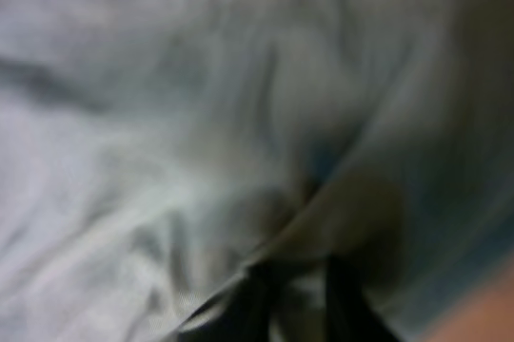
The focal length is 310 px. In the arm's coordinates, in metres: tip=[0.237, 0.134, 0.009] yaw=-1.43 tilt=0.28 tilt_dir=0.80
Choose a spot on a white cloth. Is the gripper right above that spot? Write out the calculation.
White cloth: at (234, 132)
Going straight down, the gripper lands at: (307, 251)
Offset right in the image ≈ -0.027 m
Offset up in the image ≈ 0.043 m
Image right, in the arm's axes = (cos(yaw), sin(yaw)) = (cos(-1.43), sin(-1.43)) = (0.140, -0.990)
Image up, in the arm's axes = (-sin(yaw), cos(yaw)) = (0.990, 0.140)
Move = offset right × image right + offset up × image up = -0.027 × (0.140, -0.990) + 0.043 × (0.990, 0.140) = (0.039, 0.033) m
Target = tip + move = (0.237, 0.134) + (0.039, 0.033) = (0.276, 0.167) m
Length of the move = √(0.039² + 0.033²) = 0.051 m
Lined up (within 0.02 m)? 0.051 ≥ 0.02, so no
